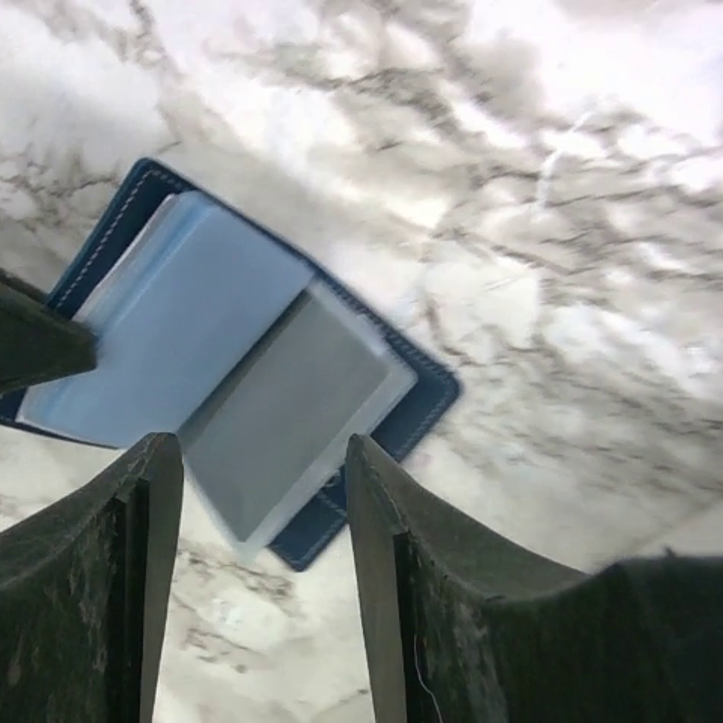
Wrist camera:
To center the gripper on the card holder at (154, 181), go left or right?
left

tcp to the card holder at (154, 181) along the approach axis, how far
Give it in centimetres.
8.5

